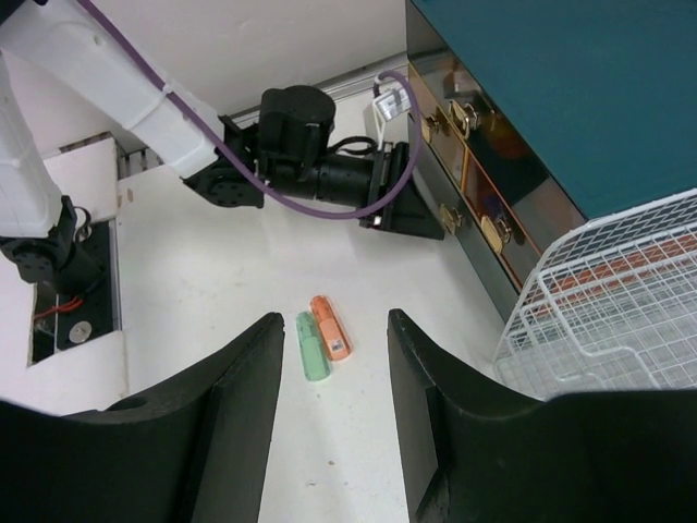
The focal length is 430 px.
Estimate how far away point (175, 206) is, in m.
0.653
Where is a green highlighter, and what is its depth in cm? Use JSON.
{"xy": [316, 365], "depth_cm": 48.1}
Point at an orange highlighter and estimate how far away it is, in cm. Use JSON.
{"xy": [338, 345], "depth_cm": 48.6}
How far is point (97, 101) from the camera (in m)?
0.347
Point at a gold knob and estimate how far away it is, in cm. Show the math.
Position in the image: (497, 231)
Endpoints: (488, 216), (504, 244)
Apparent size = sqrt((504 - 488)^2 + (244 - 216)^2) = 32 px
True size: about 3.2 cm
Distance from the camera = focal length * true size / apparent size = 430 * 3.2 / 32 = 43.0 cm
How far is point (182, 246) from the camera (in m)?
0.610
